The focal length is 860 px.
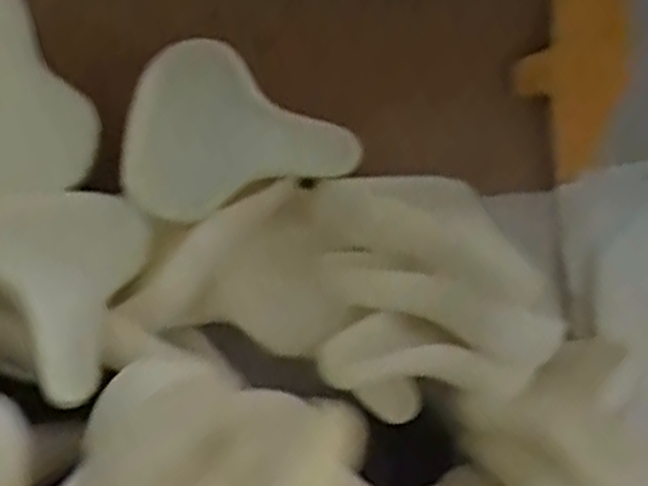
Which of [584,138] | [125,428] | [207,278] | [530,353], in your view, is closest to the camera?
[125,428]

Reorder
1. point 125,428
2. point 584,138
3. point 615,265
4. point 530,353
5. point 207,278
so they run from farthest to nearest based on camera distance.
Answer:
point 615,265, point 584,138, point 207,278, point 530,353, point 125,428

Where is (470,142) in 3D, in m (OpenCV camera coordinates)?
(0.175, -0.119, 1.036)

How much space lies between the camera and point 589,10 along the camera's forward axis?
3.222 feet

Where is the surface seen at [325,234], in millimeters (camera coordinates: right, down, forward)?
(1, -9, 857)

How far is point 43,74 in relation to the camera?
0.97m

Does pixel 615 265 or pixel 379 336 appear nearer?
pixel 379 336

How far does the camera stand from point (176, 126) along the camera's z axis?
2.962 ft

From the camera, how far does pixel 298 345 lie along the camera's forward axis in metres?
0.92

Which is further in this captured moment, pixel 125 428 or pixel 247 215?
pixel 247 215

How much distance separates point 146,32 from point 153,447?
452 mm

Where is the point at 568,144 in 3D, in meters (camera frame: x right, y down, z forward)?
(0.315, -0.127, 1.120)

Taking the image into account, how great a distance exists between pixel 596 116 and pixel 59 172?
2.056ft

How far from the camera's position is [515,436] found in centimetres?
86.3

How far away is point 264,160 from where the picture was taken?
0.89m

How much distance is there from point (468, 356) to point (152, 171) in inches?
15.01

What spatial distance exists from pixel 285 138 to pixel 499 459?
1.329 feet

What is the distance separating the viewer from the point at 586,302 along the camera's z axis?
0.95 m

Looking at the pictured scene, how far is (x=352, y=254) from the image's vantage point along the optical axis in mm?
851

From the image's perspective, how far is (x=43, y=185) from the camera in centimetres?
97.0

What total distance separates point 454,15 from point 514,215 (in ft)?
0.71

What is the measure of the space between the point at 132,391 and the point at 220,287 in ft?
0.76
